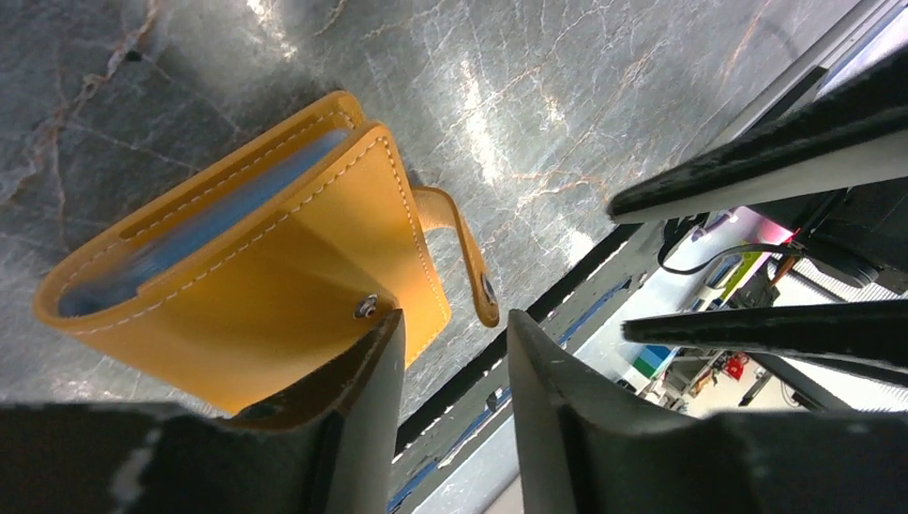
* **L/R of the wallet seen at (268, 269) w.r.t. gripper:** left
